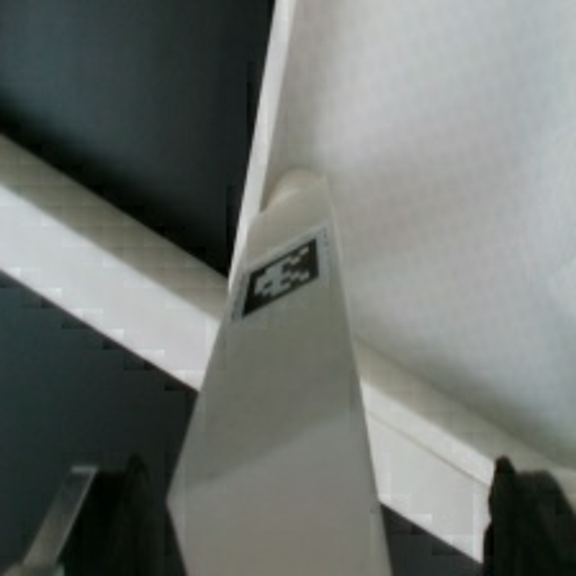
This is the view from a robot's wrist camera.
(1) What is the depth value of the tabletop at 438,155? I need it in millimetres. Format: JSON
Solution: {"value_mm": 176}
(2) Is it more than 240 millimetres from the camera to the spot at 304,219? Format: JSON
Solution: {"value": false}
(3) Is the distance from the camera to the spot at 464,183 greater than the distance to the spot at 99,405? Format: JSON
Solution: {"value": false}
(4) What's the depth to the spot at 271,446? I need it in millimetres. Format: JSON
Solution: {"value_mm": 60}
